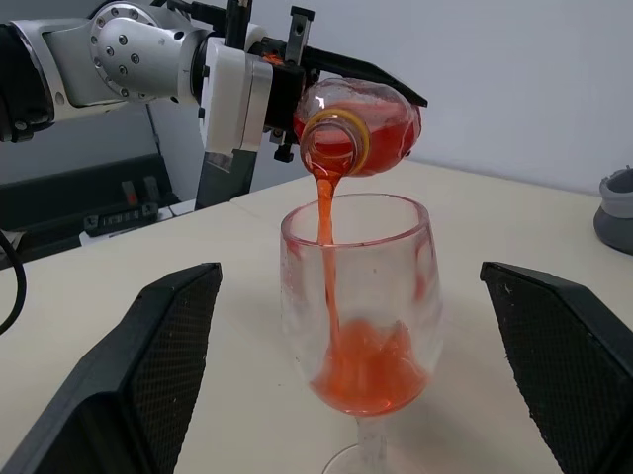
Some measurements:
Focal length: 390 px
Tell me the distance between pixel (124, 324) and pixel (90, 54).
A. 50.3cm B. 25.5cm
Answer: B. 25.5cm
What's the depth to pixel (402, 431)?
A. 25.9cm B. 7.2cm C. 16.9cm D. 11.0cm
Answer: A. 25.9cm
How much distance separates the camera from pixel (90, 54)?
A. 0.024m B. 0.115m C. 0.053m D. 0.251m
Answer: D. 0.251m
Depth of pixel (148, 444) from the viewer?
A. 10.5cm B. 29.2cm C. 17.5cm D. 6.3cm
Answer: D. 6.3cm
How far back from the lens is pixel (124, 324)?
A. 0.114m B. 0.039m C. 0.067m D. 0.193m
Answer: C. 0.067m
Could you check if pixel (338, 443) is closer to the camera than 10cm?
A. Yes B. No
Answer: B. No
